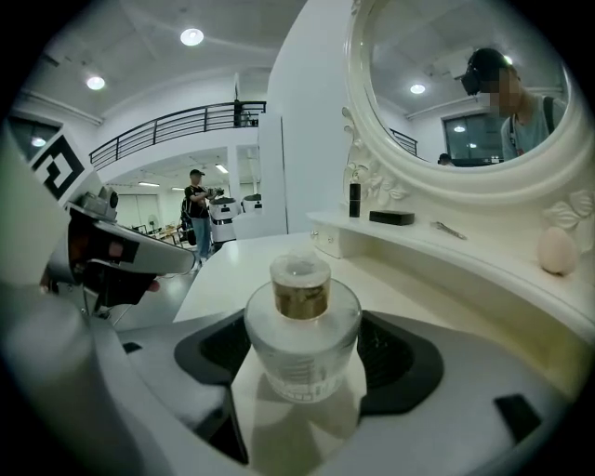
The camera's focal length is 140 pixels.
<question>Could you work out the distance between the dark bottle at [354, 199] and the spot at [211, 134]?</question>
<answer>394.0 cm</answer>
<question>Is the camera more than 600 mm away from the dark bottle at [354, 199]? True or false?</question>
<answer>false</answer>
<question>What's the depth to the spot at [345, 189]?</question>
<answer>40.1 cm</answer>
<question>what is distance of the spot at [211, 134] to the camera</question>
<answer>251.8 cm</answer>
